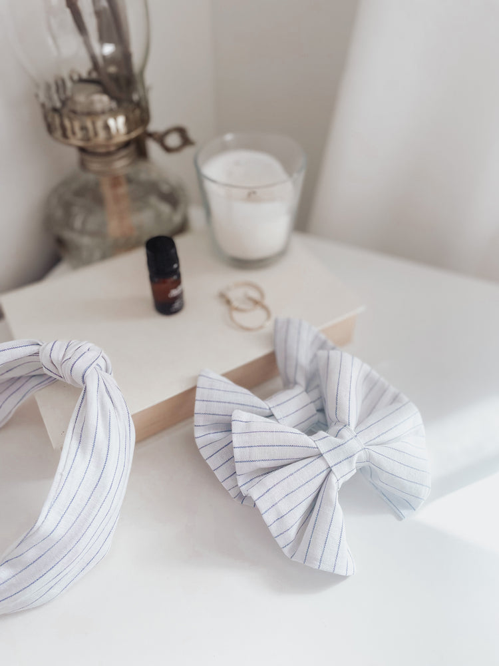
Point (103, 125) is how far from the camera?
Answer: 560 mm
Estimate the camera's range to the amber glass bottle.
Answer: 515 mm
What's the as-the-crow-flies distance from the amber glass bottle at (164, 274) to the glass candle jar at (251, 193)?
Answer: 89 mm
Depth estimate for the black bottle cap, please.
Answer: 505 mm
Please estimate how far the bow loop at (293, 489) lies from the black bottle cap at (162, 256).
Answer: 166 mm
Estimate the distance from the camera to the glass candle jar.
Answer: 551 mm
